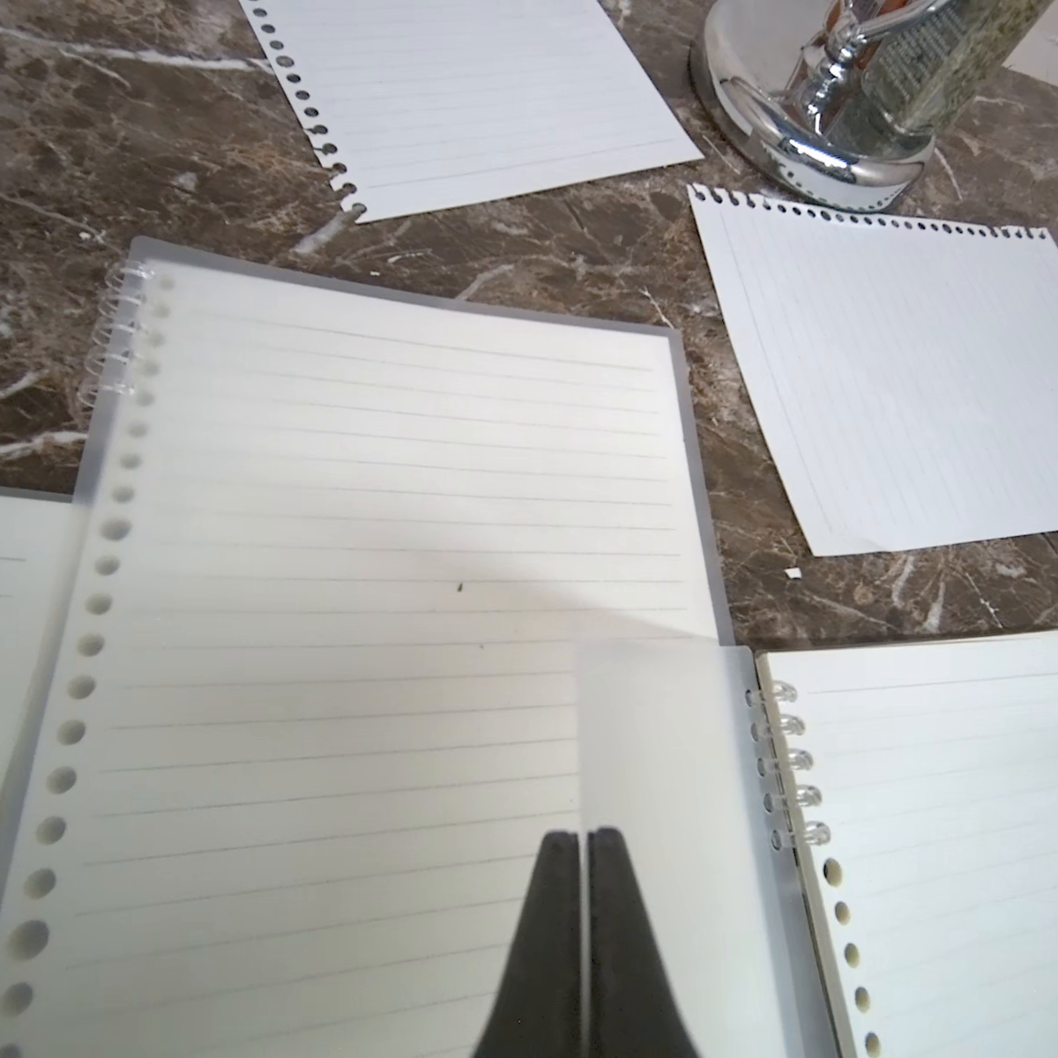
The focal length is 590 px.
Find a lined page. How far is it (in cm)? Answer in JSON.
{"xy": [457, 100], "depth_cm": 26.2}
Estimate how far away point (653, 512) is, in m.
0.207
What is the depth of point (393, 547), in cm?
17.6
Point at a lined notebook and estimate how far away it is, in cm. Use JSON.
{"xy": [992, 897], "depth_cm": 18.9}
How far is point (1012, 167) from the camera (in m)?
0.386
